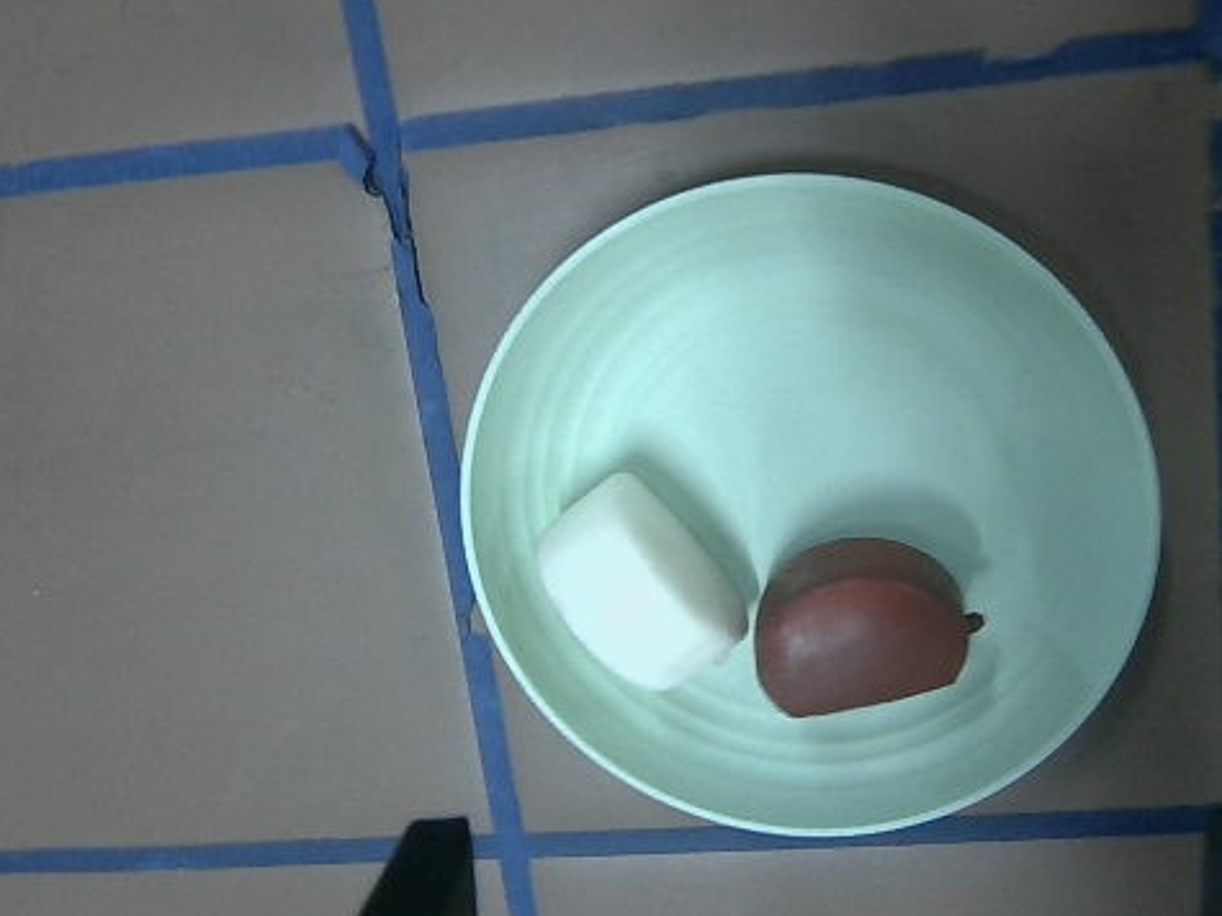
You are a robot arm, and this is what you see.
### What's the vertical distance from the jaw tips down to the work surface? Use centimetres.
21.1 cm

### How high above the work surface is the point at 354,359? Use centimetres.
0.0 cm

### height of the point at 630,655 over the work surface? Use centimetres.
3.3 cm

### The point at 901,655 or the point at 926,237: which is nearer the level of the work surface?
The point at 926,237

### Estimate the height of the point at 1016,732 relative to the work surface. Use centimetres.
2.0 cm

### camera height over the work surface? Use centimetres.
35.3 cm

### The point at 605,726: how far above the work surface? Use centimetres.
2.0 cm

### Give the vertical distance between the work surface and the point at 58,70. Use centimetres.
0.0 cm

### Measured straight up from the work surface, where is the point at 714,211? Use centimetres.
1.9 cm

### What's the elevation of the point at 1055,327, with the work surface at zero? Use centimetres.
1.8 cm

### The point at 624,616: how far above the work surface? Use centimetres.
3.1 cm

